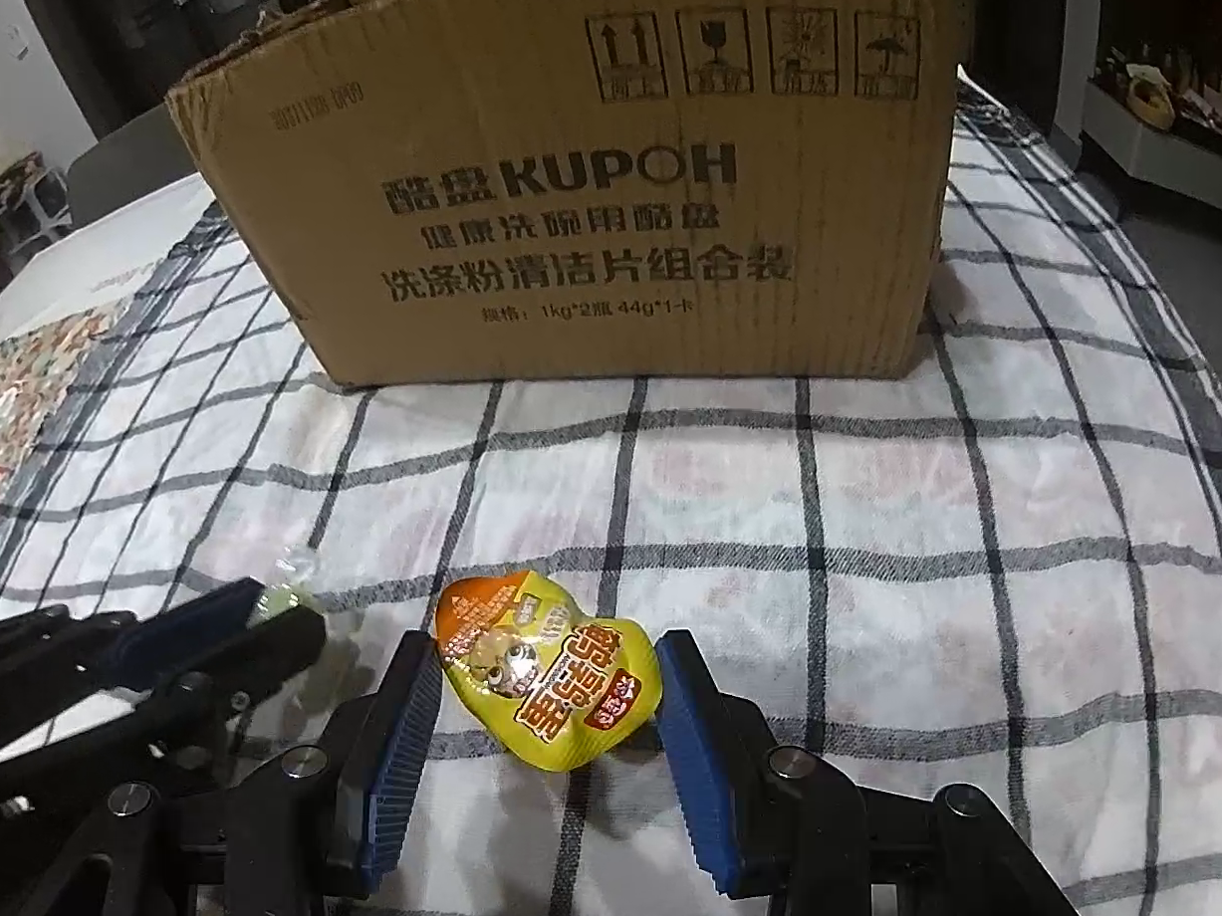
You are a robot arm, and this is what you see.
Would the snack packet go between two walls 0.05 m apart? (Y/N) Y
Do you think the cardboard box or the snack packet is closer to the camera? That would be the snack packet.
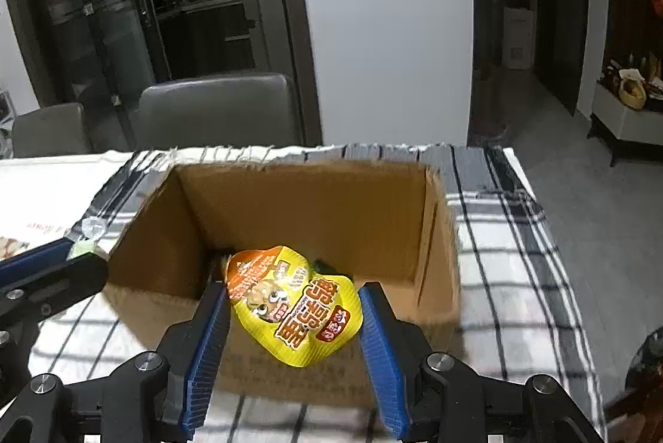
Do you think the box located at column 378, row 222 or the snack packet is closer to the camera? That would be the snack packet.
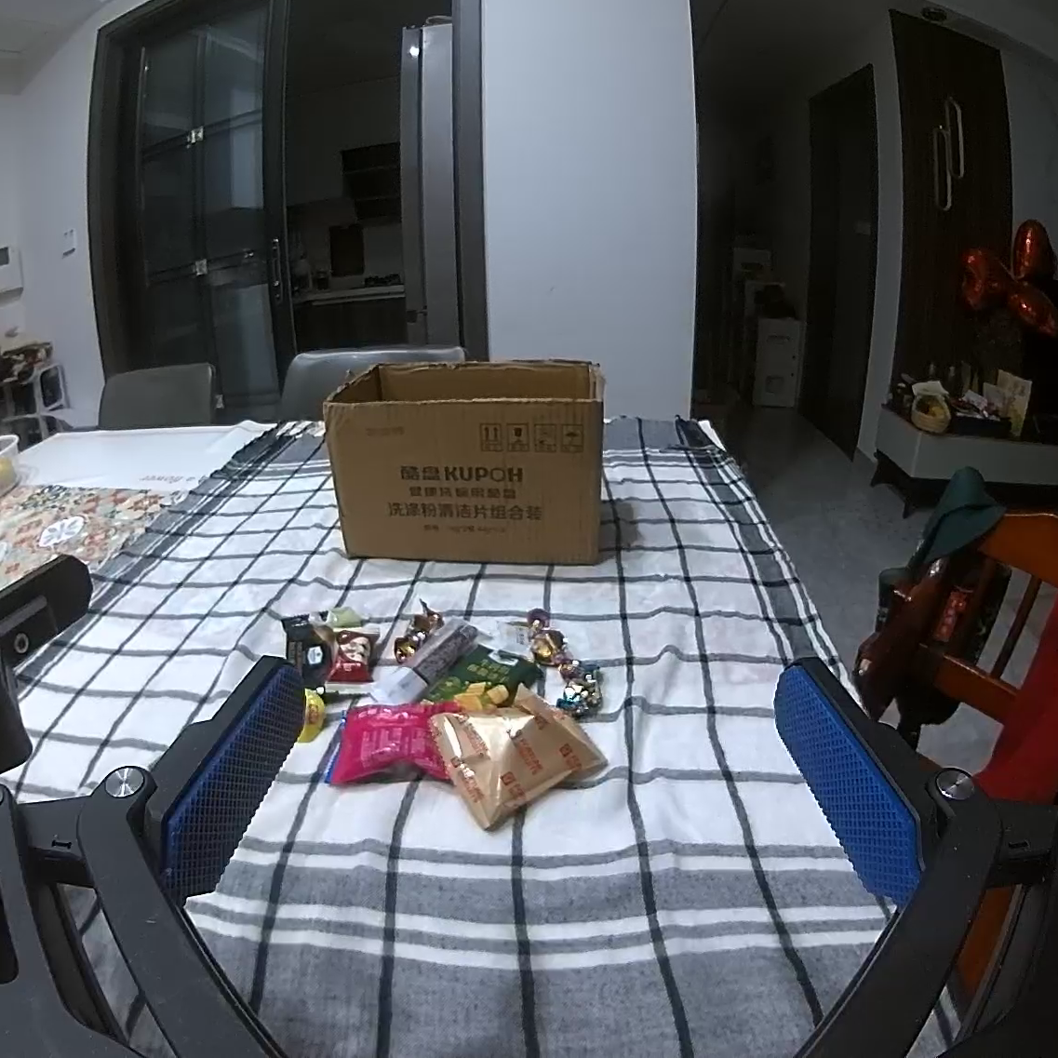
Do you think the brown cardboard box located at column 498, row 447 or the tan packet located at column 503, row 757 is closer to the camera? That would be the tan packet.
